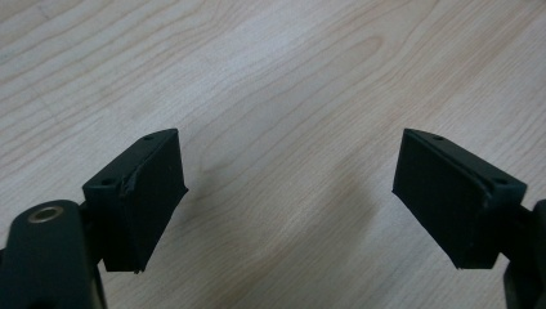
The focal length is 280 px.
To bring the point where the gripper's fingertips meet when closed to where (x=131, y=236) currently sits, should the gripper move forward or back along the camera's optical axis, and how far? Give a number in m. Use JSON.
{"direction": "back", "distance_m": 0.038}

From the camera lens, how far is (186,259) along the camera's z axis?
10.5 centimetres

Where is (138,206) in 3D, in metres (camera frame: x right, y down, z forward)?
(-0.035, 0.013, 0.072)

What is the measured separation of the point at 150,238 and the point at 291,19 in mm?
115

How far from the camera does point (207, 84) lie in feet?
0.406

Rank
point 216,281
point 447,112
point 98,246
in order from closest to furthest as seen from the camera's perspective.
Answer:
point 98,246
point 216,281
point 447,112

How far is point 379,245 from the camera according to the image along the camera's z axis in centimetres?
11.1

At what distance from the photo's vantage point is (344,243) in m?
0.110

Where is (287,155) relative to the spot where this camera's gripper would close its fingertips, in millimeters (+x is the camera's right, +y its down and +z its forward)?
(1, 5, 10)

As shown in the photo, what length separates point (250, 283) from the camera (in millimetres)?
104

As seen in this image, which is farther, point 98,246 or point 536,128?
point 536,128

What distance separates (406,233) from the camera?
0.369ft

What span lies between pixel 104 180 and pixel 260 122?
0.220ft

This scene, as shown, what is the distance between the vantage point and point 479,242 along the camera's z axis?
0.071 m

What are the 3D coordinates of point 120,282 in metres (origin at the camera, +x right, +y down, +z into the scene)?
(-0.056, 0.047, 0.101)

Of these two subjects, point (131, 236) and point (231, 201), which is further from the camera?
point (231, 201)

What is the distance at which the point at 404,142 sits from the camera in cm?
9.5

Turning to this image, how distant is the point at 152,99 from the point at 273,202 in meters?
0.068

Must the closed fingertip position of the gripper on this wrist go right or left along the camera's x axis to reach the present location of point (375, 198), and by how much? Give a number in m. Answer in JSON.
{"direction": "right", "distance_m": 0.038}

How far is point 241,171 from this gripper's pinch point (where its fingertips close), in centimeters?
2.2

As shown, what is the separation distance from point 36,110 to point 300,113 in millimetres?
111

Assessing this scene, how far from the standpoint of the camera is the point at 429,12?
142mm

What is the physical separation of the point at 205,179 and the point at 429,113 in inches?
4.09

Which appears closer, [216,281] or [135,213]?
[135,213]

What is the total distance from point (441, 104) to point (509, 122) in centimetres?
3.3

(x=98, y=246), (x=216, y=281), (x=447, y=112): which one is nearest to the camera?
(x=98, y=246)

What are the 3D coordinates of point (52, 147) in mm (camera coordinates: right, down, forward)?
(-90, -3, 112)
